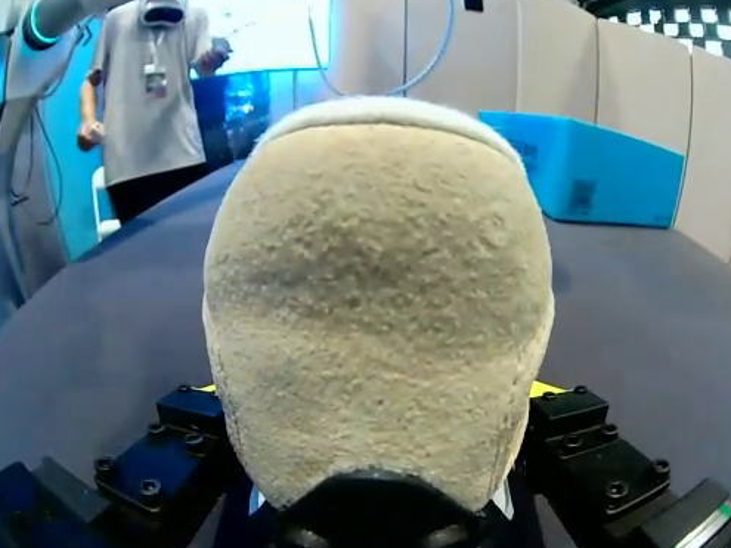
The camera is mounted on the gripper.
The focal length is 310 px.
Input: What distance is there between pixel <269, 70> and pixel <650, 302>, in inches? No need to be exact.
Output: Around 79 in.
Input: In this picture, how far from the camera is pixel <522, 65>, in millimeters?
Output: Around 1357 mm.
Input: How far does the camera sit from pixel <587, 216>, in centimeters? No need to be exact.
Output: Around 35 cm.
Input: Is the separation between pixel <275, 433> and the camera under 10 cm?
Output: Yes.
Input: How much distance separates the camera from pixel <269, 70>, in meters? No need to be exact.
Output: Around 1.51 m.
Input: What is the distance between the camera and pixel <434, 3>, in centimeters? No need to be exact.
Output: Around 131 cm.
